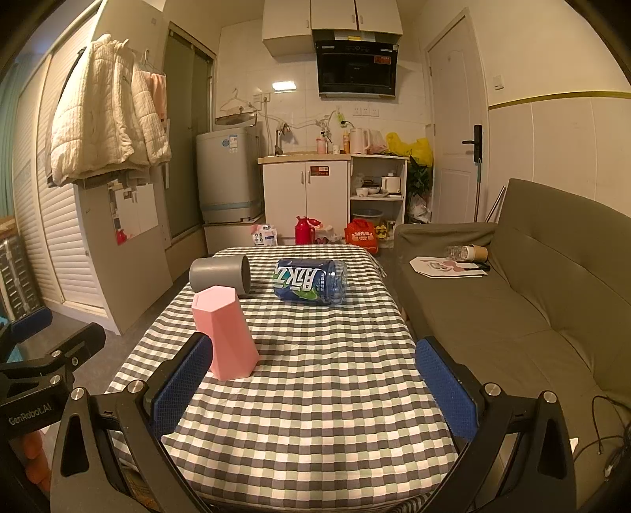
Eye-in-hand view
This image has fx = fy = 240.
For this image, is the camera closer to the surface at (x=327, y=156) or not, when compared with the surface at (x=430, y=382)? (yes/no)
no
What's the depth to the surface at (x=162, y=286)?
approx. 1389 mm
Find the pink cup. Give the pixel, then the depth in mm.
(x=226, y=332), 226 mm
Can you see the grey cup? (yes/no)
yes
